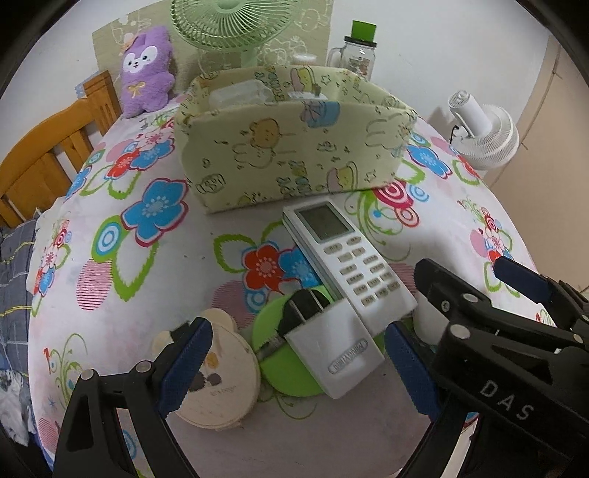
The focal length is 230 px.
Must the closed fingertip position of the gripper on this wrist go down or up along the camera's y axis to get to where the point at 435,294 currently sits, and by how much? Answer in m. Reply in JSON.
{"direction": "up", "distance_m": 0.018}

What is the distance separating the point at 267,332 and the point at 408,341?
9.2cm

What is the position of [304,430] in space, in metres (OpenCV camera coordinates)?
(0.005, 0.115, 0.117)

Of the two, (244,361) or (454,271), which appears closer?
(244,361)

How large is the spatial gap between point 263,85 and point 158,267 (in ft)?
0.644

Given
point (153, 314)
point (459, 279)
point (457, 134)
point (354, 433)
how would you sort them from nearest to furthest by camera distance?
point (459, 279)
point (354, 433)
point (153, 314)
point (457, 134)

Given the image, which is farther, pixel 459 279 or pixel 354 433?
pixel 354 433

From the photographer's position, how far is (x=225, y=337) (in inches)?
5.23

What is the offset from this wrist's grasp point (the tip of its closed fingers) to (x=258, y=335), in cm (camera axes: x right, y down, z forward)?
(-2.5, 1.8, 1.2)

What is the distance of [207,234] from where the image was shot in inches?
7.41

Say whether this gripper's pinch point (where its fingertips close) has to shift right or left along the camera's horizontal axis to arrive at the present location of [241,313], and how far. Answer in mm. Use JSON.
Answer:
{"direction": "left", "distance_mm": 40}

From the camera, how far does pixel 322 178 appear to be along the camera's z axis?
0.624ft

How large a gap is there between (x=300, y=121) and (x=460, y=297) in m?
0.139

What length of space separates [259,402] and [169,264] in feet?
0.428

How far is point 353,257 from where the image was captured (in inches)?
6.12

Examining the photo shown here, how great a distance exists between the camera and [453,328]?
0.056m

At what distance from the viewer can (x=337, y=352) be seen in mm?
113

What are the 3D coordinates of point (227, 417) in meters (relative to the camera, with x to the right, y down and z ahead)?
(-0.043, 0.099, 0.110)

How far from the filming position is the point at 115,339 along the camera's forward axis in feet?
0.438

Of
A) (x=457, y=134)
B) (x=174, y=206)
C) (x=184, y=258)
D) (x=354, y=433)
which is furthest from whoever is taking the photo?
(x=457, y=134)

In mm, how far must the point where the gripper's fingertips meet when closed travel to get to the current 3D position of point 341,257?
51

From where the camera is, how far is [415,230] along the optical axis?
8.11 inches

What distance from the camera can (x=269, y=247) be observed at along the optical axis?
18.5cm

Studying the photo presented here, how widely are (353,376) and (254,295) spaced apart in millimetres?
92

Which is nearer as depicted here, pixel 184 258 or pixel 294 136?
pixel 294 136

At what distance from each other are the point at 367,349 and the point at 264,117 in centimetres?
15.4

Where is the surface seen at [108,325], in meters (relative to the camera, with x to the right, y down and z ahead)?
(-0.163, 0.059, 0.138)
